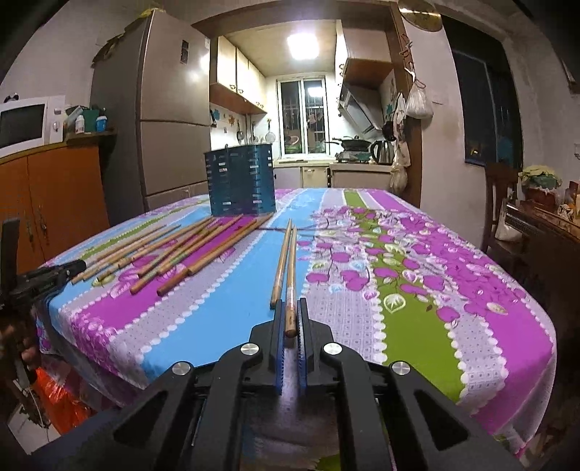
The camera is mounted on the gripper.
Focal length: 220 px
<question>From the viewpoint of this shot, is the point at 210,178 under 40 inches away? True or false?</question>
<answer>true</answer>
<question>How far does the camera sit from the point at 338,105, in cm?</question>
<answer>Approximately 270.9 centimeters.</answer>
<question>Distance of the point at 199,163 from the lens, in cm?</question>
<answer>114.3 centimeters or so.</answer>
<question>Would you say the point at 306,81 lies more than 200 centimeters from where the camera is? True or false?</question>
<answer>true</answer>
